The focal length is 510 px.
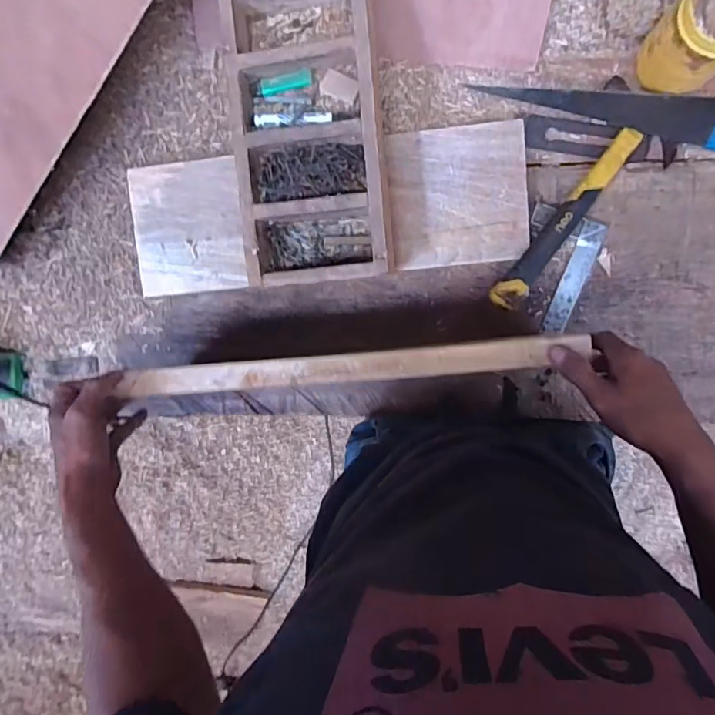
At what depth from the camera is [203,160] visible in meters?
0.72

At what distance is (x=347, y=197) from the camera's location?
0.62 meters

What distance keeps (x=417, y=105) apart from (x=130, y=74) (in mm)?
412

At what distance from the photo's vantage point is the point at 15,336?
841 millimetres

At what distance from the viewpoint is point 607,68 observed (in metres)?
0.66

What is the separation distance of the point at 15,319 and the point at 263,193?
0.48 meters

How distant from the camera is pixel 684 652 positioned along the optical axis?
248 millimetres

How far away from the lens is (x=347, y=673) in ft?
0.80

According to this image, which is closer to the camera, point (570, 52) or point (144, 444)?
point (570, 52)

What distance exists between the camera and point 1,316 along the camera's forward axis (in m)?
0.83

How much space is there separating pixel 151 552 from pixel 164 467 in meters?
0.26

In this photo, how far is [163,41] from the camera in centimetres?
70.7

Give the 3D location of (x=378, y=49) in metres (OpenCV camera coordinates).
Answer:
(0.030, -0.427, 0.692)

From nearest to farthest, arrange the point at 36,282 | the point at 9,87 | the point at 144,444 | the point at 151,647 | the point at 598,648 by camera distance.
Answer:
the point at 598,648
the point at 151,647
the point at 9,87
the point at 36,282
the point at 144,444

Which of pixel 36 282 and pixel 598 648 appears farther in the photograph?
pixel 36 282

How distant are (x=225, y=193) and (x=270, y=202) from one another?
109 millimetres

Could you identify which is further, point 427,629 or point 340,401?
point 340,401

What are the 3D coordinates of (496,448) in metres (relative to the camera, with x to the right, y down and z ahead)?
(0.125, 0.082, 0.455)

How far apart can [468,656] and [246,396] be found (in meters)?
0.61

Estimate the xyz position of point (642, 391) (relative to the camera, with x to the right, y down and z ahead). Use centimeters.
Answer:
(25.9, 3.1, 45.6)

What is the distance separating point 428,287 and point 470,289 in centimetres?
6.0

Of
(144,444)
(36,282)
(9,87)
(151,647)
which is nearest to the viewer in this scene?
(151,647)

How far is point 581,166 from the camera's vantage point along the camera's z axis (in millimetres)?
685
